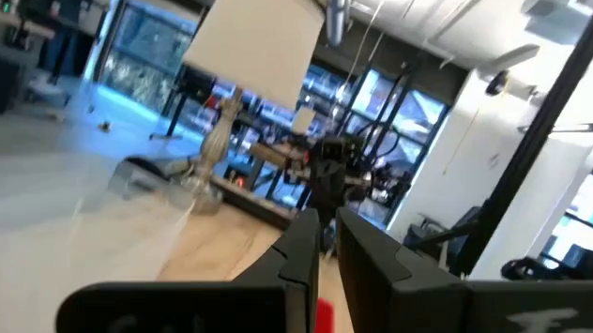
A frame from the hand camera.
Operator: am i right that the spot at pixel (249, 37) is further from camera than the spot at pixel (429, 171)
Yes or no?
Robot: no
Operator: How far apart are the spot at pixel (249, 37) and the spot at pixel (429, 171) in real space, point to point?
Robot: 15.2 ft
Operator: Tell me if the spot at pixel (469, 67) is beyond 20 ft from the camera. Yes or no?
Robot: no
Operator: What's the range from the camera to the spot at pixel (349, 50)?
Robot: 15.4 ft
Operator: Estimate how far from the lens the spot at pixel (153, 14) is.
Robot: 15.4 ft
Operator: Camera-to-spot at pixel (124, 22) range?
Robot: 15.5 ft
Operator: What's the as-the-crow-flies distance from the spot at pixel (153, 14) to the spot at pixel (469, 67)?
Robot: 16.1 ft
Operator: Quick one: depth of the spot at pixel (444, 163)?
Robot: 15.1 ft
